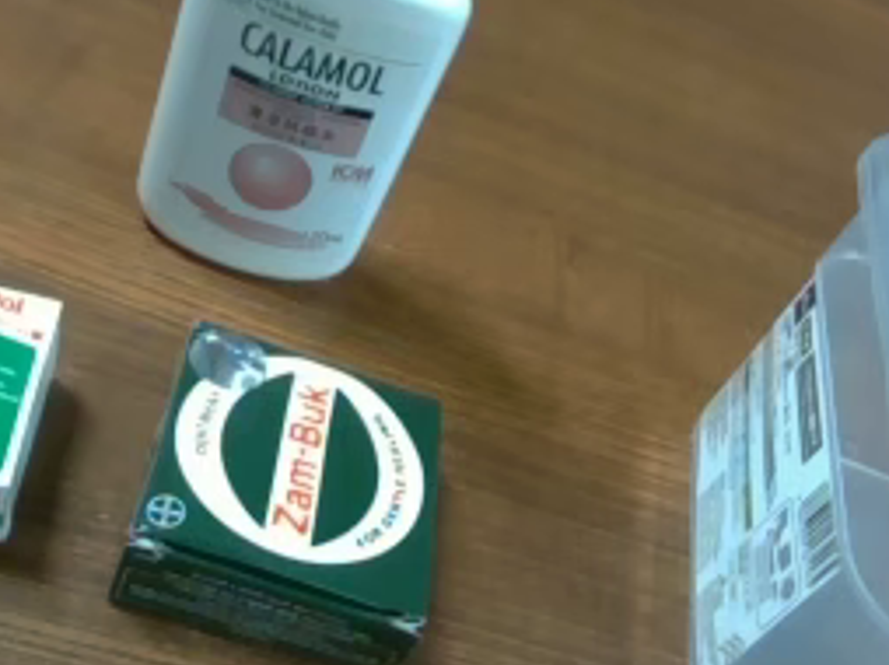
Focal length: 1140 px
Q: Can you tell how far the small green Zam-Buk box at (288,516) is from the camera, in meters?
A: The depth is 0.232 meters.
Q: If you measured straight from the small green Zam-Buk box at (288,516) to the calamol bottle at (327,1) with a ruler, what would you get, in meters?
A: Best guess: 0.110 meters.
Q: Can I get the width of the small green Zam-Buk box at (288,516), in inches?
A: 2.4 inches
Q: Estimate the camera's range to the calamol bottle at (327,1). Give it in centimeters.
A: The camera is 24.3 centimeters from the calamol bottle at (327,1).
